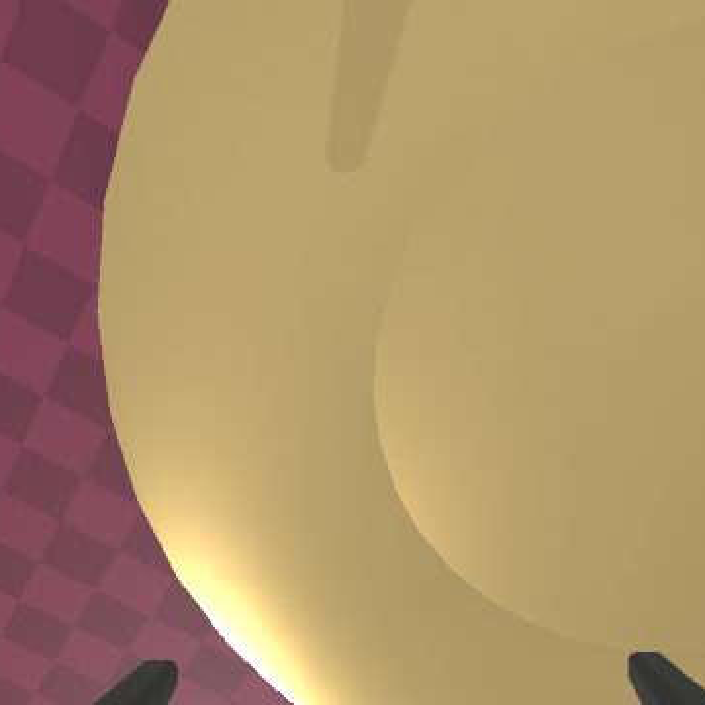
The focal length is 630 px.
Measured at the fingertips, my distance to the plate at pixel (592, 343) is 76 millimetres.
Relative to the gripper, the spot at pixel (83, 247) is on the left.
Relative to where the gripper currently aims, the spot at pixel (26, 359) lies 91 millimetres left and 49 millimetres up.
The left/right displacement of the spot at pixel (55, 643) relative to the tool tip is 103 millimetres left.
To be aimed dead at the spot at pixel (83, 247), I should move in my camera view up.
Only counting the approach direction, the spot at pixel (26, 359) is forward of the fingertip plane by 51 millimetres.
